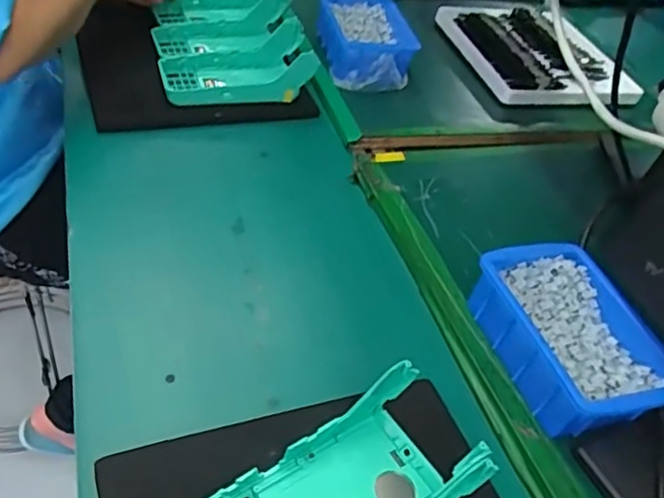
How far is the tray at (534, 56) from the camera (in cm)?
83.6
